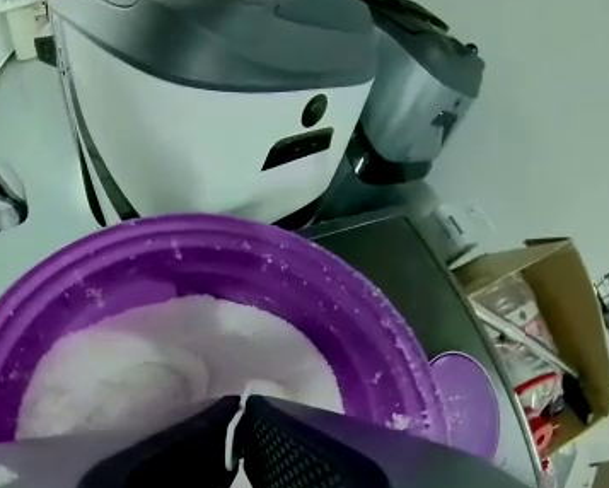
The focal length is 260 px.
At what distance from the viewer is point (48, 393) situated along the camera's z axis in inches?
2.51

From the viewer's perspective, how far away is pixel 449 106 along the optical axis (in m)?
0.77

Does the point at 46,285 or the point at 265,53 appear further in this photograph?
the point at 265,53

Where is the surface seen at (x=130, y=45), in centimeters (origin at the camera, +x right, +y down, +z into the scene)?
(-16.5, -21.4, 19.5)

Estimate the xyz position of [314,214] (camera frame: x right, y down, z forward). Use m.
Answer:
(0.029, -0.082, 0.721)

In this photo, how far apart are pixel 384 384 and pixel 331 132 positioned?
438 mm

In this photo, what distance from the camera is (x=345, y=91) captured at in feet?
1.29

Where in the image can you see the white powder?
(133,364)

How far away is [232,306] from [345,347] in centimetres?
6.3

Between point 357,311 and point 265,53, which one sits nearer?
point 357,311

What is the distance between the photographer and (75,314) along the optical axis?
0.08m

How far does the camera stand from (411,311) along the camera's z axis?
32.0cm

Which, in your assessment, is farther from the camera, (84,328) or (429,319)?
(429,319)

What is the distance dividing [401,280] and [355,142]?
583 mm

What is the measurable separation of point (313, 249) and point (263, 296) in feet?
0.14

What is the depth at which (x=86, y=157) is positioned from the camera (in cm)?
39.6

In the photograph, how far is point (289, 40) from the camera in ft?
0.86

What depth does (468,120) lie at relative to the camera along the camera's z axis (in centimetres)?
90.7
